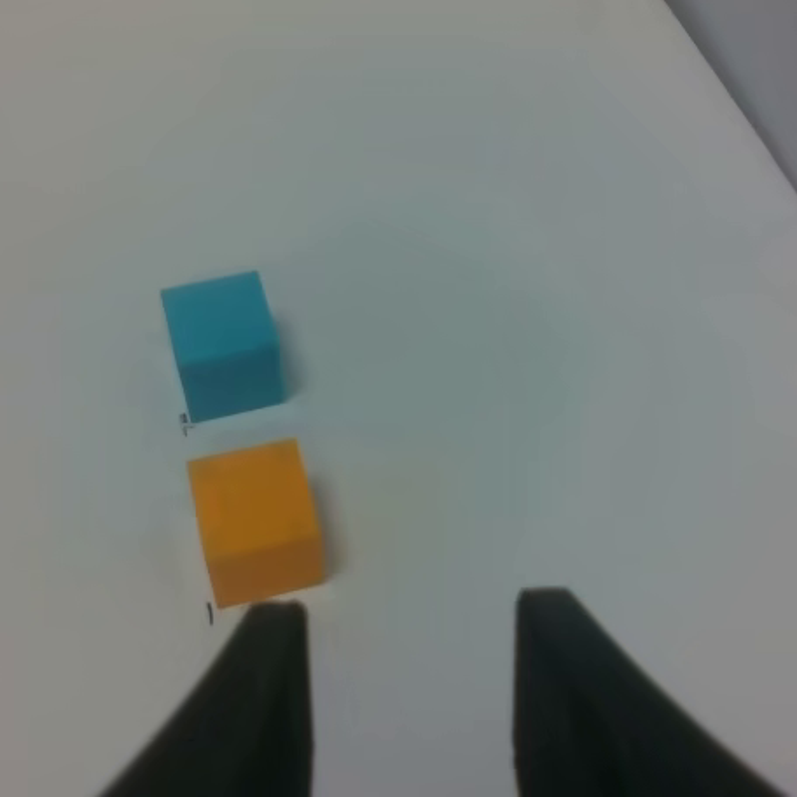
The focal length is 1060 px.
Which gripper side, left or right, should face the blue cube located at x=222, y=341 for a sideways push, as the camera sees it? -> left
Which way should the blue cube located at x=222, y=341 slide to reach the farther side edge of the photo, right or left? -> right
